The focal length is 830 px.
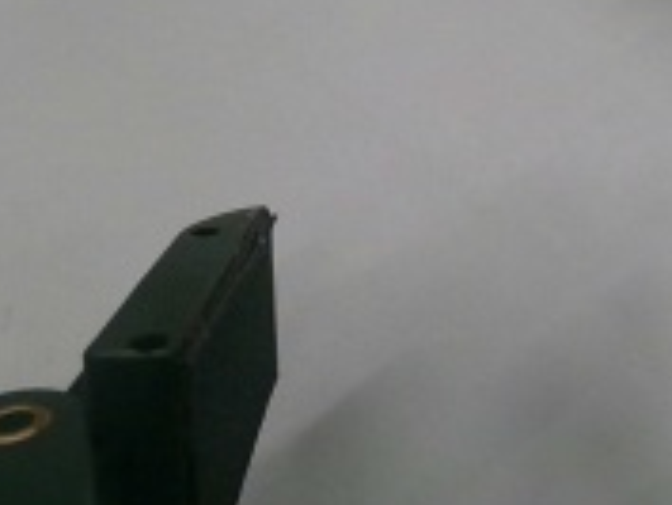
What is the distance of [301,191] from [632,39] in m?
0.071

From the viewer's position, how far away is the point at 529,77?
0.146 m

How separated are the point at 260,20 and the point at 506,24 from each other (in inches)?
1.84

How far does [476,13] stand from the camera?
0.156 meters

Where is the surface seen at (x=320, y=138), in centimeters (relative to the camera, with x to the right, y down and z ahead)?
(-0.2, -1.9, 13.9)

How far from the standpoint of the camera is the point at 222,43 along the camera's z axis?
0.153 m

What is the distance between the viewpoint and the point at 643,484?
105mm

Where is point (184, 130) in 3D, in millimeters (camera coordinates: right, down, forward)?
(-25, -21, 142)

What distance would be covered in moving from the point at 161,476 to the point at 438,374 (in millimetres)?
55

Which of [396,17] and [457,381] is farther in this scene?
[396,17]

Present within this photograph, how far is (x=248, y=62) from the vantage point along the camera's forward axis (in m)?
0.150

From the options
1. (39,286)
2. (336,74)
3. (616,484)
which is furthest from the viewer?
(336,74)

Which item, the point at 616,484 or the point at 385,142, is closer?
the point at 616,484

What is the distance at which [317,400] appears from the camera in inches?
4.47

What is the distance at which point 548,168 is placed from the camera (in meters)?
0.134

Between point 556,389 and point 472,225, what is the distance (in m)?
0.029

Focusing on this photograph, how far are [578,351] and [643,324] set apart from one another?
1.1cm

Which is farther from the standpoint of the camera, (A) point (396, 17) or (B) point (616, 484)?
(A) point (396, 17)

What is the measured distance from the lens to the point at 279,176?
135 mm

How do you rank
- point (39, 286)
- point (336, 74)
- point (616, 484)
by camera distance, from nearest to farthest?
point (616, 484)
point (39, 286)
point (336, 74)

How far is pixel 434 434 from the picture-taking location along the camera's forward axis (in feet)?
0.360

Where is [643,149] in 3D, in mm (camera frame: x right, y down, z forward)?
(52, -17, 135)

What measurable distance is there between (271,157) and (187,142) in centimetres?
1.4
